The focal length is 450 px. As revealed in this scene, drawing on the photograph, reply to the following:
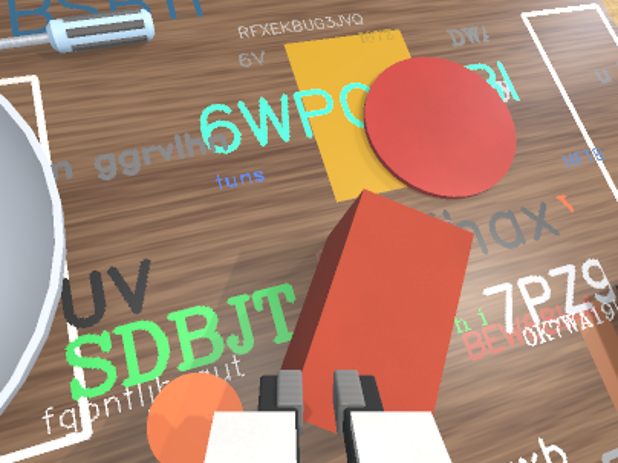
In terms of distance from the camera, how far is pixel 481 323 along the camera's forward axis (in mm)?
253

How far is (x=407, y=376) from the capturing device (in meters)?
0.169

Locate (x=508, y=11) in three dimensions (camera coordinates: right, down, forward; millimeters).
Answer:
(144, -160, 335)

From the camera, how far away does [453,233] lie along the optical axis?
192mm

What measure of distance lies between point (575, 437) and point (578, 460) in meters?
0.011

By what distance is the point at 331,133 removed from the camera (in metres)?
0.273

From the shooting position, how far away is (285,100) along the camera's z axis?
0.275 metres

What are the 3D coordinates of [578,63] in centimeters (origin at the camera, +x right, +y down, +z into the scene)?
(19.2, -12.0, 33.2)

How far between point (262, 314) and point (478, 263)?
5.01 inches

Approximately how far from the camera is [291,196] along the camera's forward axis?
25.5 centimetres

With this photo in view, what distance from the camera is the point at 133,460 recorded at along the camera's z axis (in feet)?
0.654

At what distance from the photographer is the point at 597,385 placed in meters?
0.255

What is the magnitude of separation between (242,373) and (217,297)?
4.0cm

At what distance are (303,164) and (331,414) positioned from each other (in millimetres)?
147

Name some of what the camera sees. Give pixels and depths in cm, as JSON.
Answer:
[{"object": "cylinder", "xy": [187, 417], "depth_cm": 18.3}, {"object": "block", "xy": [380, 306], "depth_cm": 17.6}, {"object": "screwdriver", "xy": [72, 34], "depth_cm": 24.3}, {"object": "coaster", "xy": [439, 127], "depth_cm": 28.5}]
